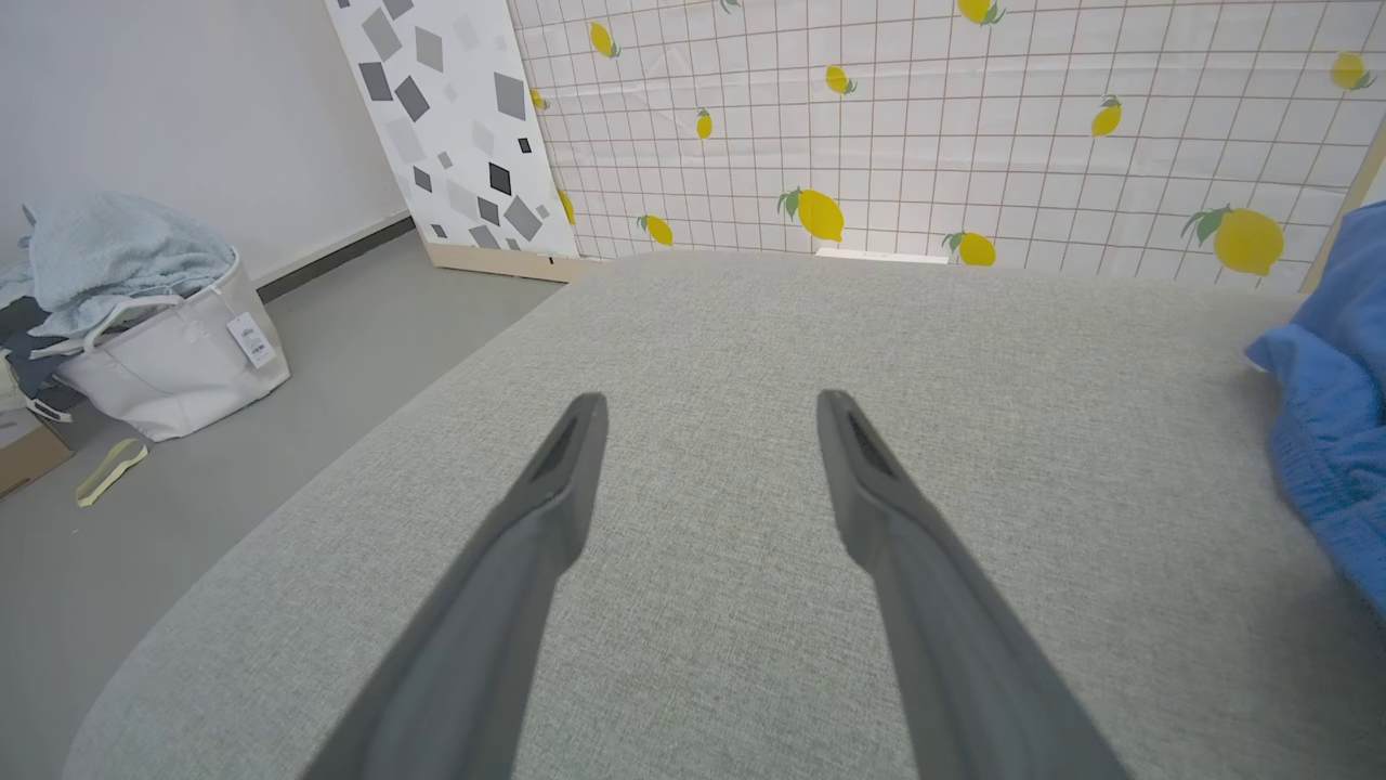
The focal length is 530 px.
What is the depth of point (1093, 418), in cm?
24.3
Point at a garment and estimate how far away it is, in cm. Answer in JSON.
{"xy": [117, 250], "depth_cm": 93.1}
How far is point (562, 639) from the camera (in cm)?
20.6
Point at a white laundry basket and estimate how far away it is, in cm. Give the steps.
Position in the image: (170, 375)
Opposite edges: (138, 298), (202, 426)
Size in the image = sqrt((202 - 138)**2 + (426 - 298)**2) = 143 px
Physical size ~ 27.2 cm
Distance from the camera = focal length * physical size / size in the image = 530 * 27.2 / 143 = 100.8 cm
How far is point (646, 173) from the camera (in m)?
1.058
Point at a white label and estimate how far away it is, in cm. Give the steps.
Position in the image: (247, 334)
Opposite edges: (236, 317), (267, 362)
Size in the image = sqrt((267 - 236)**2 + (362 - 317)**2) = 55 px
Physical size ~ 10.8 cm
Distance from the camera = focal length * physical size / size in the image = 530 * 10.8 / 55 = 104.1 cm
